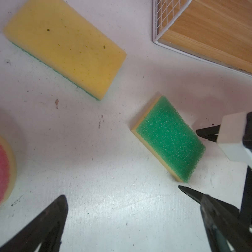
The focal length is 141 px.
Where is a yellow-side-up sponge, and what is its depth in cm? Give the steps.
Location: (66, 48)
Edges: (50, 67), (83, 17)
Size in pixels = sqrt((83 - 50)^2 + (67 - 17)^2) = 60 px
True size: about 7.0 cm
Distance from the camera = focal length * true size / size in pixels = 141 * 7.0 / 60 = 16.4 cm
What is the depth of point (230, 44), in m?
0.30
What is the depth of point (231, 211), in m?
0.15
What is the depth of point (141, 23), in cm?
22.9
